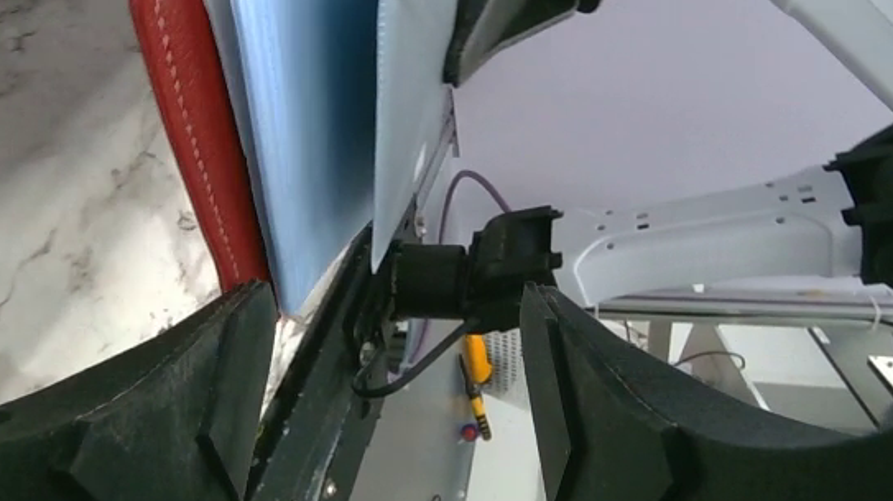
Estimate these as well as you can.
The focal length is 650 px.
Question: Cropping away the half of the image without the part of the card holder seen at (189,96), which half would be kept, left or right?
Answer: Left.

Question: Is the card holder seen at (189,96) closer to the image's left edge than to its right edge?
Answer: Yes.

